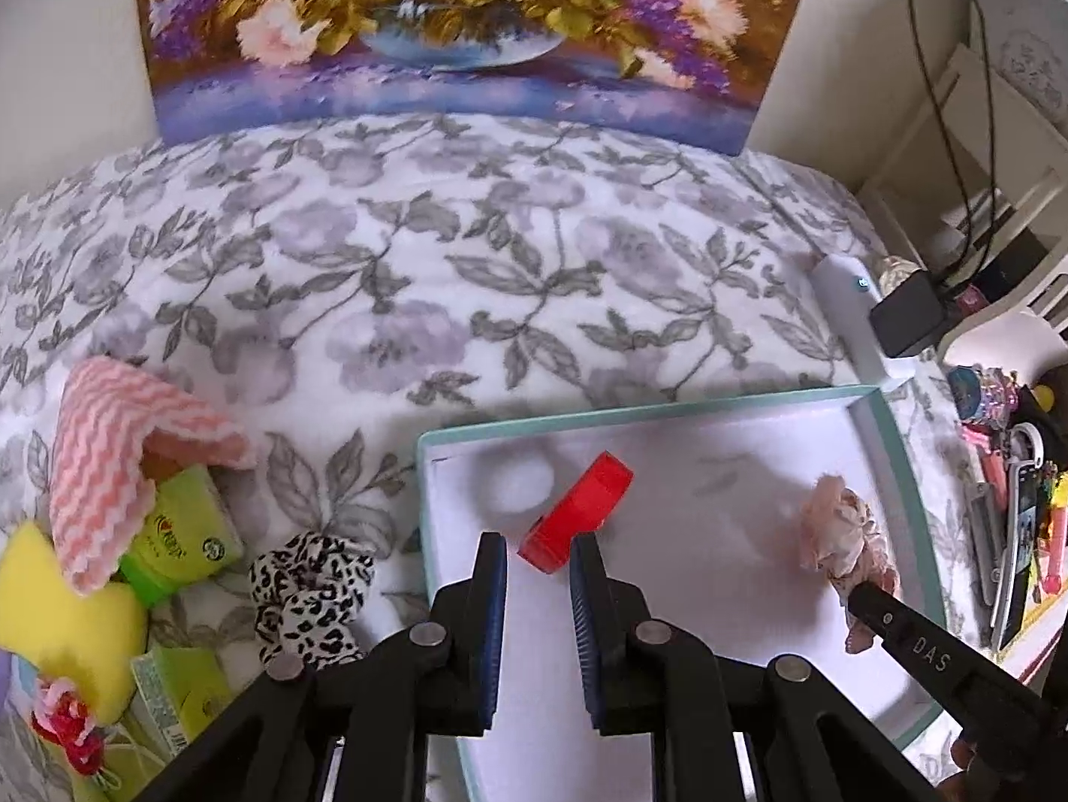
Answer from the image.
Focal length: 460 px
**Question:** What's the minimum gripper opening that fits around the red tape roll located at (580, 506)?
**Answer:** 0.019 m.

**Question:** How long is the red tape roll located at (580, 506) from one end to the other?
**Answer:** 0.058 m.

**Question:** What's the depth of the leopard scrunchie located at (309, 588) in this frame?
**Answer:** 0.157 m.

